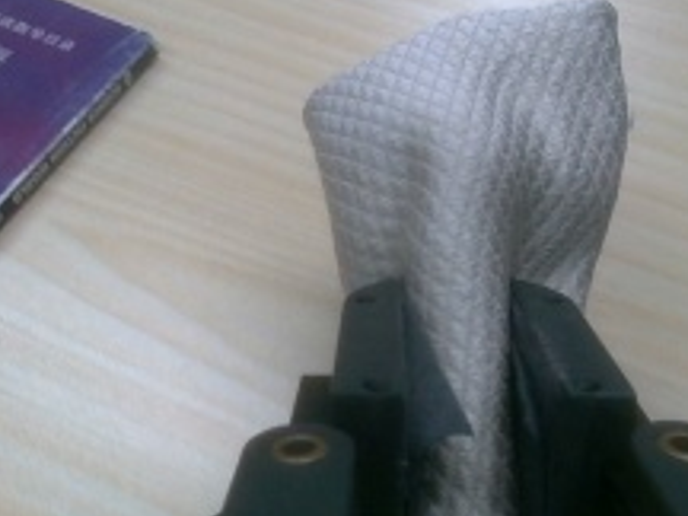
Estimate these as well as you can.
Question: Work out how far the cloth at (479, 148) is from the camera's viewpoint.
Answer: 9.4 centimeters, roughly.

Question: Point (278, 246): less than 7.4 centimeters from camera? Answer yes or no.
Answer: No.

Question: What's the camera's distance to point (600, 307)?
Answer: 17.3 centimeters, roughly.

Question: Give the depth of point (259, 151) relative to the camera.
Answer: Around 19.9 centimeters.

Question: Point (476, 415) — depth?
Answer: Roughly 8.1 centimeters.

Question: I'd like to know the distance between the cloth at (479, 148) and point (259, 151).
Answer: Just about 11.4 centimeters.

